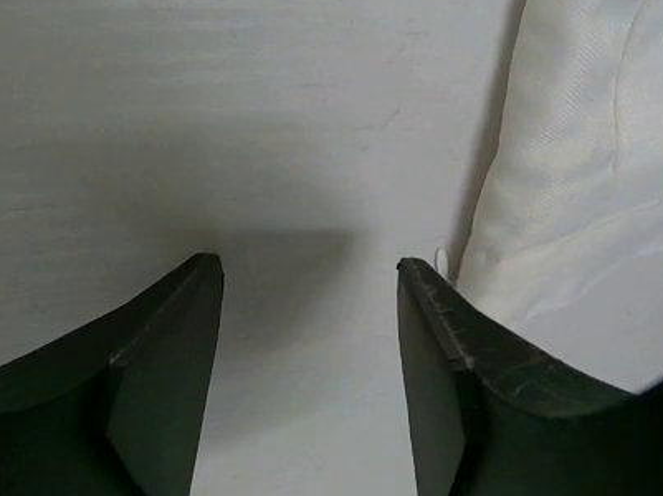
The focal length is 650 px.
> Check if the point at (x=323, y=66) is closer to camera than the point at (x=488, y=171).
Yes.
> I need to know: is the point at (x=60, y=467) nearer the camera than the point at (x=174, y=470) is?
Yes.
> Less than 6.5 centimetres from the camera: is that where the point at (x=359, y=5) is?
No.
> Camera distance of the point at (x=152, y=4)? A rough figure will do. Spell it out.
Eleven centimetres.
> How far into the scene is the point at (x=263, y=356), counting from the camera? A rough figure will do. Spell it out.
Eighteen centimetres.
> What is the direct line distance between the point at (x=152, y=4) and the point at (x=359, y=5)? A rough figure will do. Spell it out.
Four centimetres.
